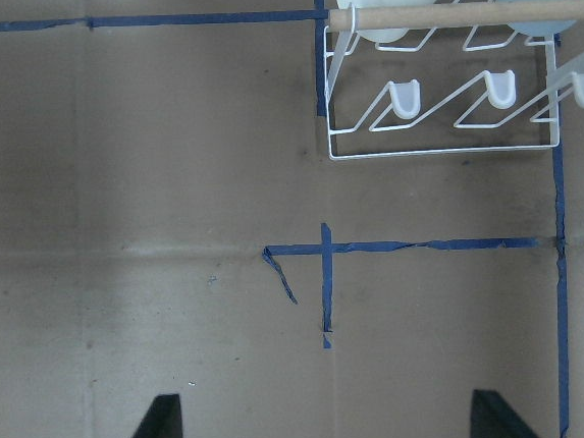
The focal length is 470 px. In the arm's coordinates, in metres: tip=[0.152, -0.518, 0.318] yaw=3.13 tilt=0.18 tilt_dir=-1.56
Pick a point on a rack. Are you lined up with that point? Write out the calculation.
Rack: pixel (439, 119)
Going straight down, the gripper lands at: (303, 309)
Offset right in the picture ≈ 0.142 m
Offset up in the picture ≈ 0.191 m
Picture right, in the arm's axes = (cos(yaw), sin(yaw)) = (cos(3.13), sin(3.13)) = (-1.000, 0.012)
Picture up, in the arm's axes = (-sin(yaw), cos(yaw)) = (-0.012, -1.000)
Move = offset right * picture right + offset up * picture up = 0.142 * (-1.000, 0.012) + 0.191 * (-0.012, -1.000) = (-0.144, -0.189) m
Target = tip + move = (0.152, -0.518) + (-0.144, -0.189) = (0.008, -0.707) m
Length of the move = sqrt((-0.144)^2 + (-0.189)^2) = 0.238 m
Lined up (within 0.02 m)? 0.238 >= 0.02, so no
